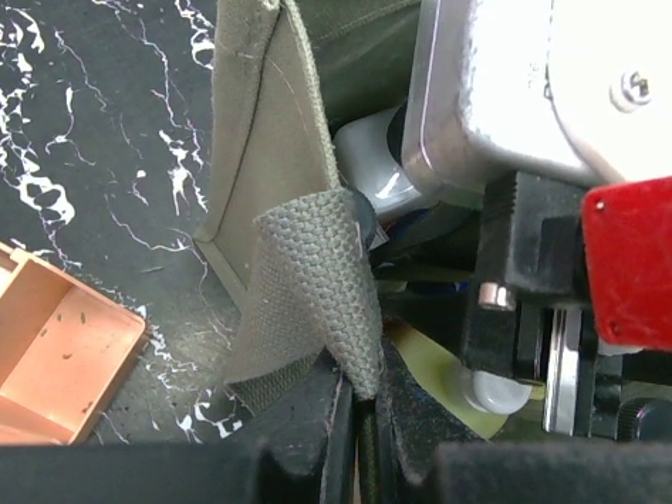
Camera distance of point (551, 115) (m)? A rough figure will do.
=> The depth is 0.09 metres.
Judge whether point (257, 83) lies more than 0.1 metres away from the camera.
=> yes
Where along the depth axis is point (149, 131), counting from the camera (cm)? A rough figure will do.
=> The depth is 41 centimetres.
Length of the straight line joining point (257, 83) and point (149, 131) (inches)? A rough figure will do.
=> It's about 12 inches.
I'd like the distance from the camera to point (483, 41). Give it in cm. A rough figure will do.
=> About 9 centimetres.
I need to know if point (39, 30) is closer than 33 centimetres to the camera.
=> no
